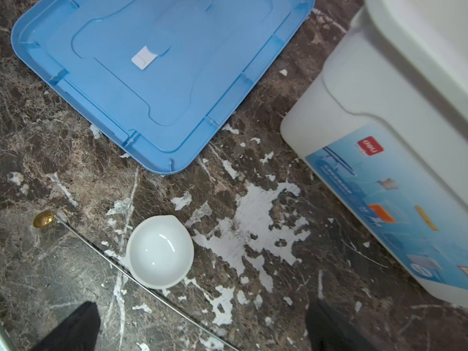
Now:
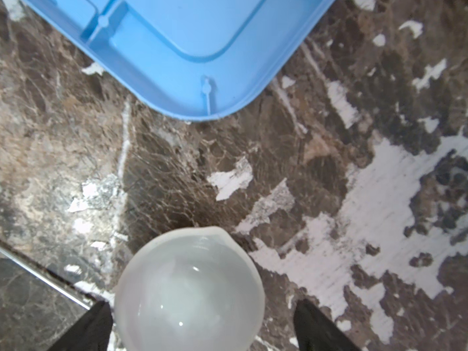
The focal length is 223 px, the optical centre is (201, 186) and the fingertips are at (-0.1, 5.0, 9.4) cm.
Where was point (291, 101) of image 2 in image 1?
[207, 168]
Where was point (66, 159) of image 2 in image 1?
[108, 191]
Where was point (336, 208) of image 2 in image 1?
[232, 215]
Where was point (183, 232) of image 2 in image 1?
[156, 217]
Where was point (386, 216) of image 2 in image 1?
[258, 219]
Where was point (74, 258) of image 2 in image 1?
[106, 237]
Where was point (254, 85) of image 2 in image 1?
[190, 160]
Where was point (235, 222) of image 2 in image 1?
[184, 221]
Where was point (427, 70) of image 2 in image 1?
[265, 155]
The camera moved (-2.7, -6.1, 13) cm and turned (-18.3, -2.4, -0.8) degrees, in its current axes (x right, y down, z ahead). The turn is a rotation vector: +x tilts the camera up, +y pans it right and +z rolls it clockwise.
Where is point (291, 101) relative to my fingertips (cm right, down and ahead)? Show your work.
Match in image 1: (207, 168)
Lens distortion: small
Without the rotation = (207, 168) rotated by (18.3, 2.4, 0.8) degrees = (218, 92)
Shift in x = 218 - 291 = -73 px
Pixels from centre = 218 - 201 = 17 px
Depth = (focal length * move right - pixels from centre * move ahead) / shift = (223 * (-2.7) - 17 * 13) / (-73) = (-602.1 - 221) / (-73) = -823.1 / (-73) = 11.3 cm
Right of the camera ~ 4.6 cm
Down from the camera ~ -4.1 cm
Offset = (right, down, depth) - fingertips = (4.6, -4.1, 11.3) - (-0.1, 5.0, 9.4) = (4.7, -9.1, 1.9) cm
If I closed now, would that point be between the fingertips? no
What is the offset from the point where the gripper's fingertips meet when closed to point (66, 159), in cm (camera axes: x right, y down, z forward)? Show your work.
Match in image 1: (108, 191)
Lens distortion: small
Without the rotation = (108, 191) rotated by (18.3, 2.4, 0.8) degrees = (115, 117)
Shift in x = 115 - 66 = 49 px
Pixels from centre = 115 - 201 = -86 px
Depth = (focal length * move right - pixels from centre * move ahead) / shift = (223 * (-2.7) - (-86) * 13) / 49 = (-602.1 - (-1118)) / 49 = 515.9 / 49 = 10.5 cm
Right of the camera = (x - centre x) * depth / focal length = (66 - 201) * 10.5 / 223 = -6.4 cm
Down from the camera = (y - centre y) * depth / focal length = (159 - 186) * 10.5 / 223 = -1.3 cm
Offset = (right, down, depth) - fingertips = (-6.4, -1.3, 10.5) - (-0.1, 5.0, 9.4) = (-6.3, -6.3, 1.1) cm
If I closed now, would that point be between the fingertips? no
